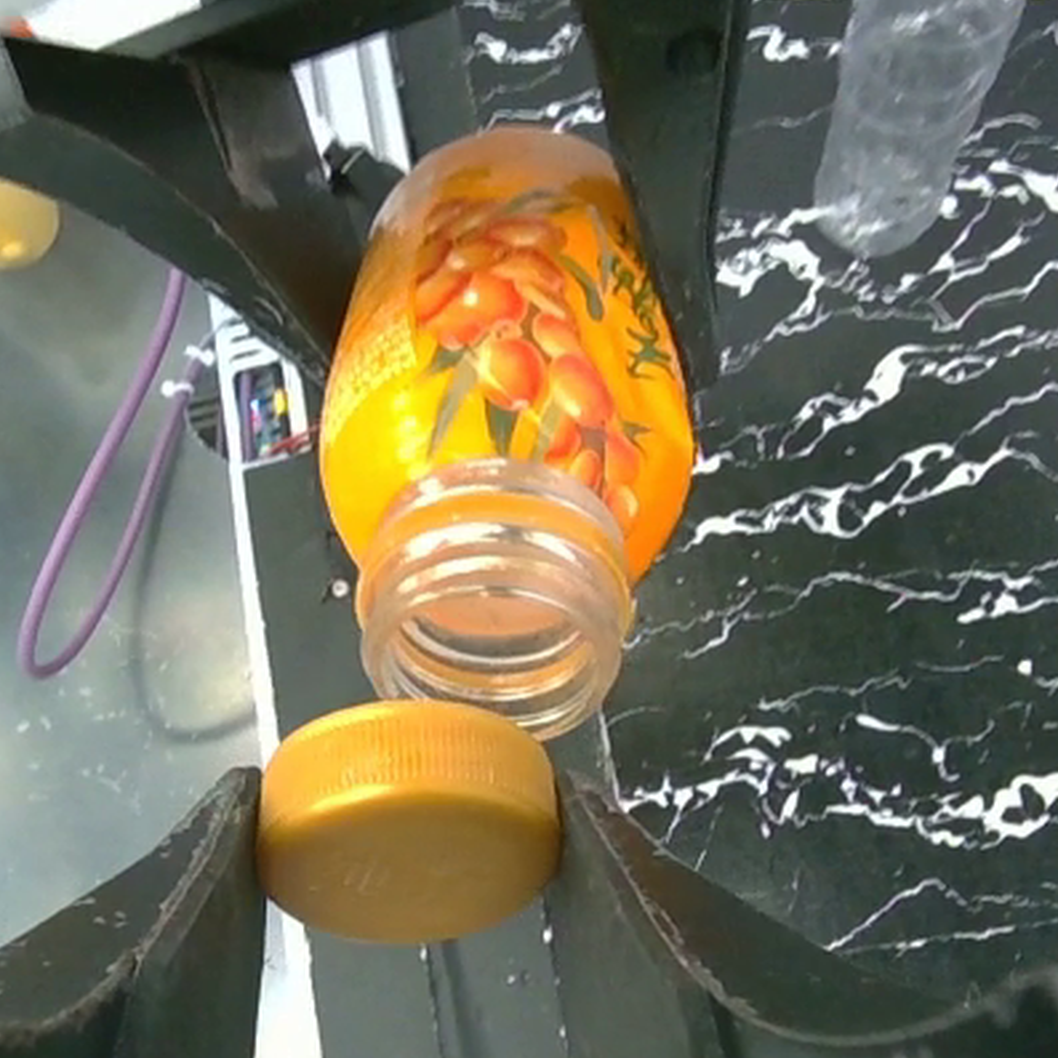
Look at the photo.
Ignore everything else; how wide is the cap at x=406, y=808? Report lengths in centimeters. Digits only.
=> 3.5
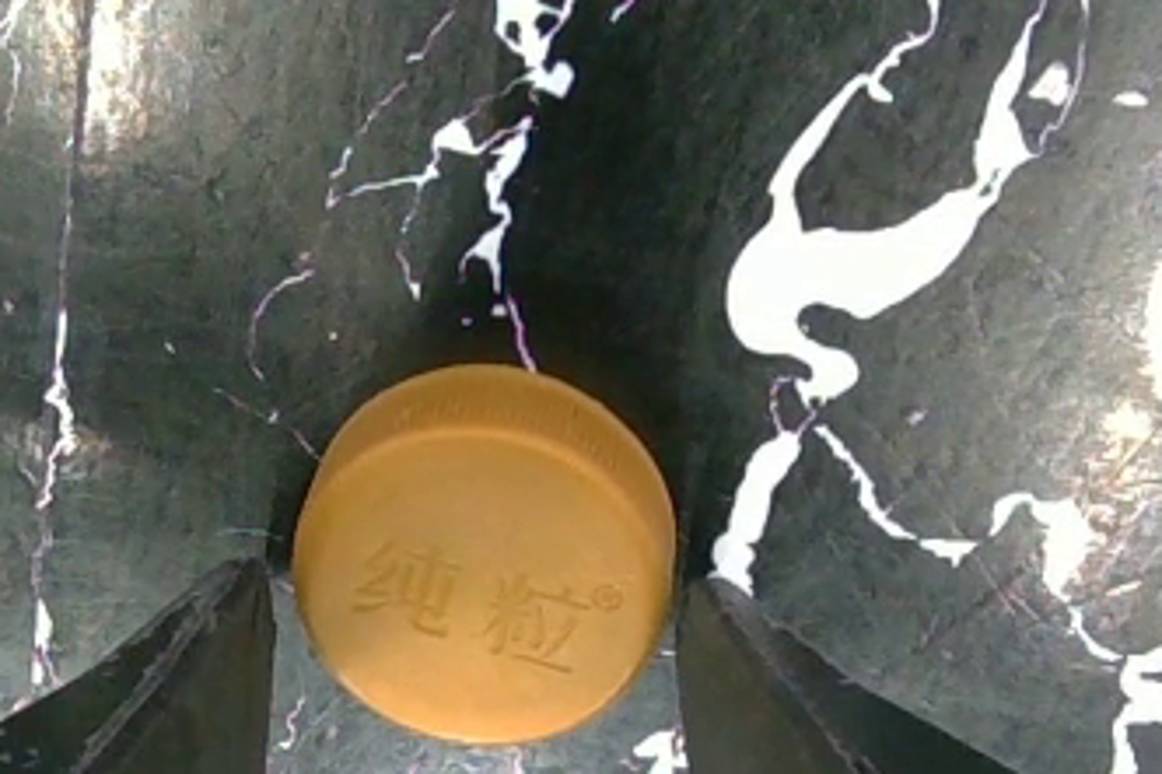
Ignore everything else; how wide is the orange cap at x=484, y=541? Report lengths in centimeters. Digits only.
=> 3.8
